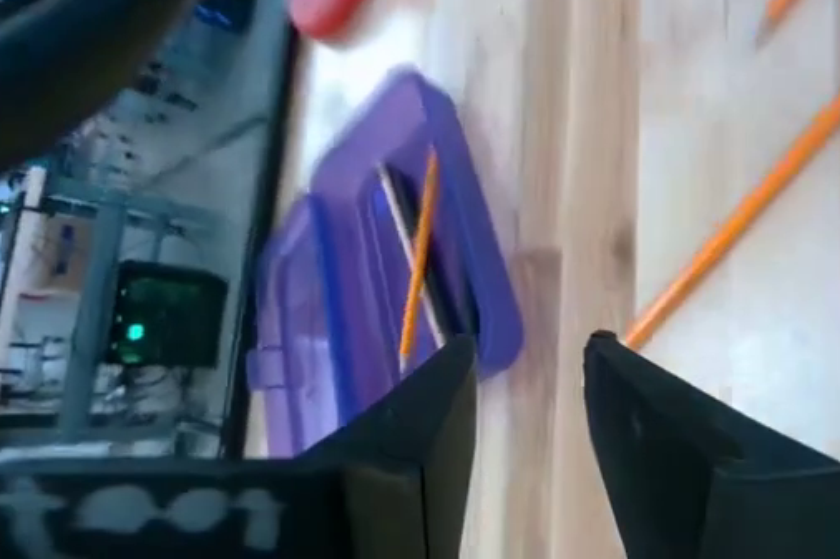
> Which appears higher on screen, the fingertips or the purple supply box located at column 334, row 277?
The purple supply box located at column 334, row 277.
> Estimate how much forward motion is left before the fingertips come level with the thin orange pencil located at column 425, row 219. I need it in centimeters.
24.8 centimeters.
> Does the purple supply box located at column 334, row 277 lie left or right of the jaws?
Left.
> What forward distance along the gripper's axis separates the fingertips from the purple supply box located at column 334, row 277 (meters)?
0.276 meters.
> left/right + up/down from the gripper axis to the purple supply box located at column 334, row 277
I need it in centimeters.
Left: 12.2 centimeters and down: 9.0 centimeters.
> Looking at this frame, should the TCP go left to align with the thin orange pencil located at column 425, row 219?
Yes.
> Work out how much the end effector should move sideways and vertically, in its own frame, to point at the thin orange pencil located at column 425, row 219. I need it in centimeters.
Left: 4.9 centimeters and down: 3.8 centimeters.
